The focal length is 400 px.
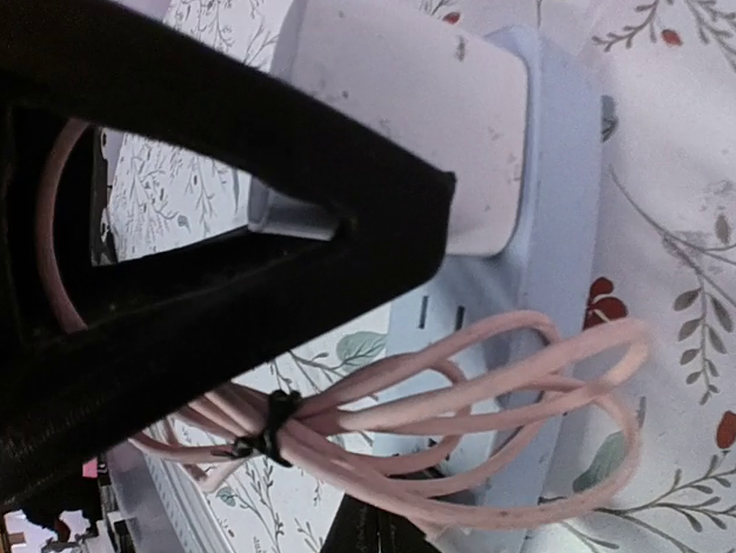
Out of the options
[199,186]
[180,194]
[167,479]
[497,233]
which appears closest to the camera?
[497,233]

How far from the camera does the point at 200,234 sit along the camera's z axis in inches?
9.82

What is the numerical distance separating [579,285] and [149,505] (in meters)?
0.53

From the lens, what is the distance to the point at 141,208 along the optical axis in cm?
36.4

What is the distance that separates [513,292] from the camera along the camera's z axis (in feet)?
0.24

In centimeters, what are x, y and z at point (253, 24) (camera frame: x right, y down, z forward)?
(-7.5, -16.3, 21.8)

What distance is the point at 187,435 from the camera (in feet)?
0.90

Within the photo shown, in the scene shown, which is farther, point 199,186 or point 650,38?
point 199,186

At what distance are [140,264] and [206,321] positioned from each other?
0.145ft

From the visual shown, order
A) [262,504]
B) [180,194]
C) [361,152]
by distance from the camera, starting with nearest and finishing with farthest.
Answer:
[361,152], [262,504], [180,194]

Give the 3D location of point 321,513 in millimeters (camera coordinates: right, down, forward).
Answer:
(-22, 110, 163)

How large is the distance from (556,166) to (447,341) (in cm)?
3.9

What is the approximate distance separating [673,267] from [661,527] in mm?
69

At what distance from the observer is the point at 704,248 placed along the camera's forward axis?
0.07 meters

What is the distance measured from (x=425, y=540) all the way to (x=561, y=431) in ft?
0.18

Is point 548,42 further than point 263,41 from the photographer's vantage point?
No

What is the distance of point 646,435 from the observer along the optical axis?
0.259ft

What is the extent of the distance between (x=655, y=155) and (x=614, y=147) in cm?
1.1

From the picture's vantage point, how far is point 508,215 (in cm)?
6.7

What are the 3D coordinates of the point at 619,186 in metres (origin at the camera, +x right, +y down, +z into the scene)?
(0.063, -0.023, 0.086)

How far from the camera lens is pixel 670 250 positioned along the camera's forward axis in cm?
7.7

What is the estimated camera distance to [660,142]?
0.255 ft
